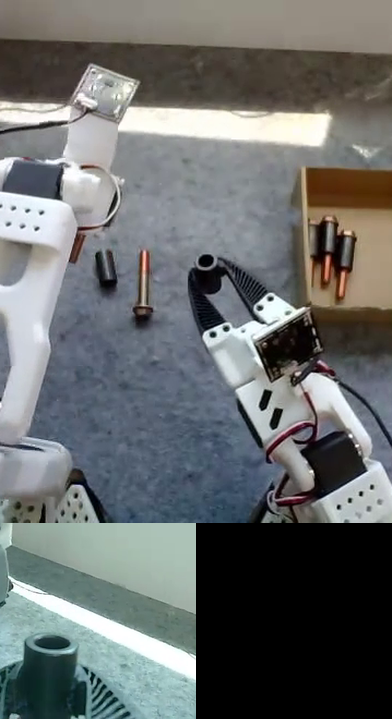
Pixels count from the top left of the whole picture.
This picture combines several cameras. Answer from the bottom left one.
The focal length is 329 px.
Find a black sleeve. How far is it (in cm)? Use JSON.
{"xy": [47, 684], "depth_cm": 11.1}
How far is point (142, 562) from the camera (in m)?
0.482
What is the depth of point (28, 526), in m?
0.563
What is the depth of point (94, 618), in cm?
42.1
